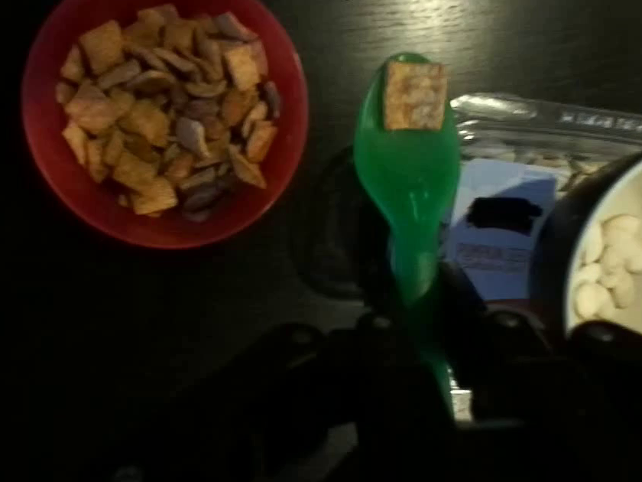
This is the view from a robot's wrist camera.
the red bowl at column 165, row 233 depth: 0.259 m.
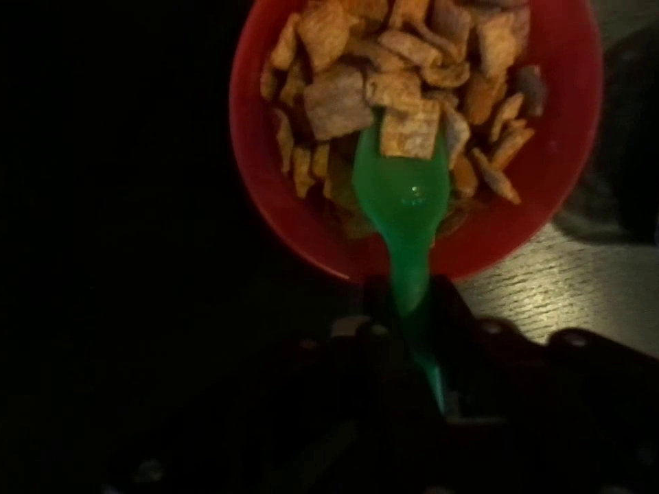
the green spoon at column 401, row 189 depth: 0.157 m.
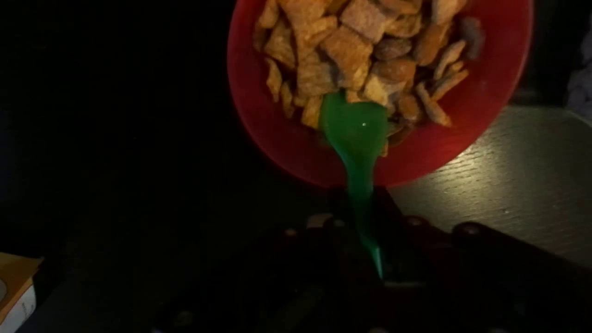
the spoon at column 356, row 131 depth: 0.156 m.
